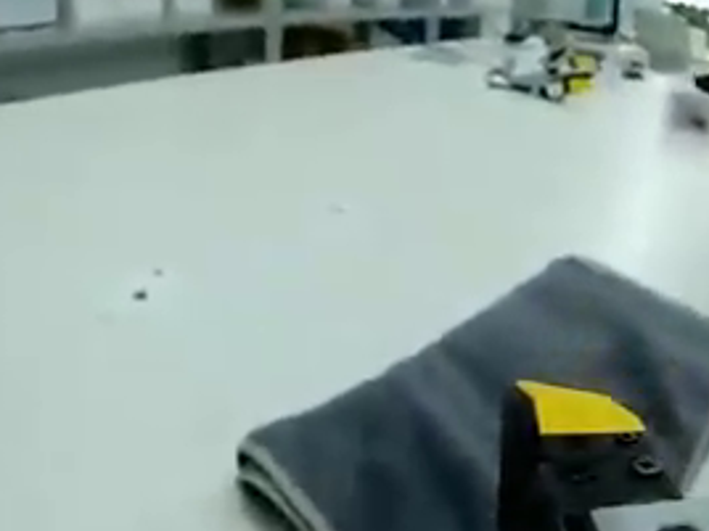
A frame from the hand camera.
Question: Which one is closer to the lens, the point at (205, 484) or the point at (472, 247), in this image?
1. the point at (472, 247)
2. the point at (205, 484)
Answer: 2.

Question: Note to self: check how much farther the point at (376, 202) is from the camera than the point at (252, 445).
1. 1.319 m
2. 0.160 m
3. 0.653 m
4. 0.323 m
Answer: 4.

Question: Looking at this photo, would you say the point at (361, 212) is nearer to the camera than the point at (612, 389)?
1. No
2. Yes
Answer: 1.

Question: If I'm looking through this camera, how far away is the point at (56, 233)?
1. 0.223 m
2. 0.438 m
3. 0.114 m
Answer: 2.

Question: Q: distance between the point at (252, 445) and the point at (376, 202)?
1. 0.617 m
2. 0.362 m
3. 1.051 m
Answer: 2.

